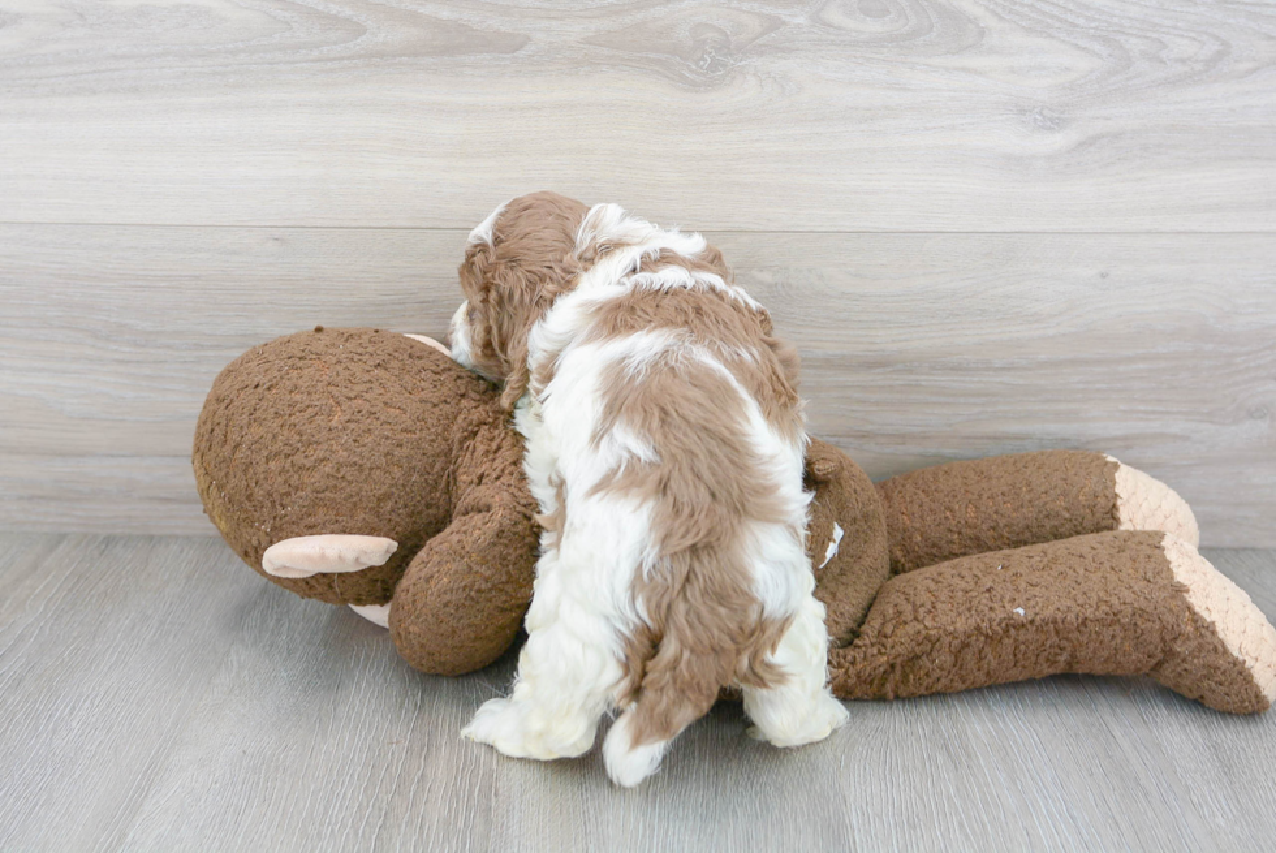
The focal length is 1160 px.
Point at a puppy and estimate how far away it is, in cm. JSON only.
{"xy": [645, 485], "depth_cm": 55.7}
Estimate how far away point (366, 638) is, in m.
0.73
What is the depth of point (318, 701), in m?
0.67
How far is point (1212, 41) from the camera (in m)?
0.71
